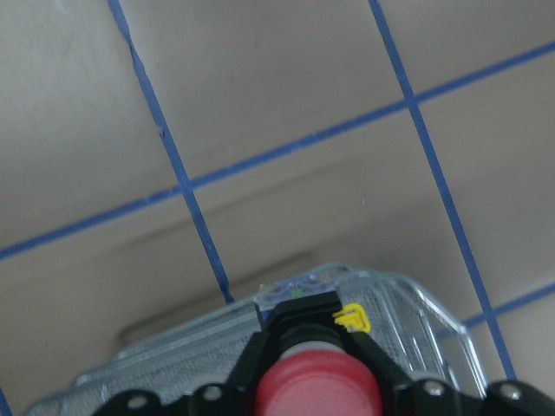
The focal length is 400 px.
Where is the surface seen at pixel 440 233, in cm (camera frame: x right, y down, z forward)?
(16.3, 2.6, 40.7)

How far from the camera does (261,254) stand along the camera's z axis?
39.7 cm

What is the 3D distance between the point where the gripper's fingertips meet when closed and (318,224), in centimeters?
24.4

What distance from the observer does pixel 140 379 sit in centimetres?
38.2

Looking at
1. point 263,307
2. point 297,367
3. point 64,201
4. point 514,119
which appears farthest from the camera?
point 514,119

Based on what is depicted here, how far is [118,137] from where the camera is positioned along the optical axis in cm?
38.7

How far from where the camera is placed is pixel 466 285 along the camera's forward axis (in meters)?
0.409

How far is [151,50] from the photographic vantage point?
387 millimetres

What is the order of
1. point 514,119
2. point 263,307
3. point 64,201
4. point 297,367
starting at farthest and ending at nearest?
point 514,119
point 64,201
point 263,307
point 297,367

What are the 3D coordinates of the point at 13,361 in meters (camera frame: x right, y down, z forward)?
(-0.256, 0.148, 0.385)

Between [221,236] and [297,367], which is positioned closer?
[297,367]

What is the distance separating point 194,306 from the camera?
1.293ft

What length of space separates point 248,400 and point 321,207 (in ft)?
0.967

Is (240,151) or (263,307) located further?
(240,151)

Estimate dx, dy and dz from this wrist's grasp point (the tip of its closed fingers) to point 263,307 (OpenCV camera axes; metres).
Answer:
(-0.019, -0.013, 0.021)

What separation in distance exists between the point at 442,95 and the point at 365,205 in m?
0.135

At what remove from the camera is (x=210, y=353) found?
14.95 inches

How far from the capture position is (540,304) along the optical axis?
41.5 cm

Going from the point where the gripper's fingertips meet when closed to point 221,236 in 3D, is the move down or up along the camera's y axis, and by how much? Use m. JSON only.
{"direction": "up", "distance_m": 0.030}

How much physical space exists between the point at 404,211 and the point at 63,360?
363 millimetres

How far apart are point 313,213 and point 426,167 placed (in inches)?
4.83

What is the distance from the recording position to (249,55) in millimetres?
393

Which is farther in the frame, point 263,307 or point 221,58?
point 221,58

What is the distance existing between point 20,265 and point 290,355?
355 millimetres

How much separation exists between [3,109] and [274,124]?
0.257m

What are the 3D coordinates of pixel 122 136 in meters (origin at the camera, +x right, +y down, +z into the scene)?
(-0.150, -0.069, 0.387)

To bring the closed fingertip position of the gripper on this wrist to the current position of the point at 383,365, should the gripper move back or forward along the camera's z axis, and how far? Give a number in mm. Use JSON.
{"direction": "back", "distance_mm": 34}
